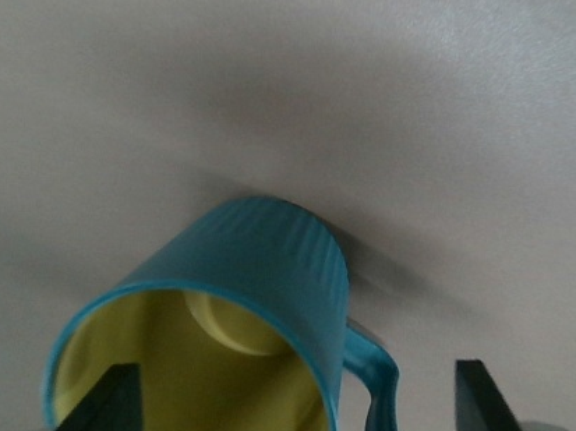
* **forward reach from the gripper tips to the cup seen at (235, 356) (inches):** 2.7
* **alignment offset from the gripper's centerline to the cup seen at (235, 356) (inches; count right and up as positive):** -1.2, -1.1
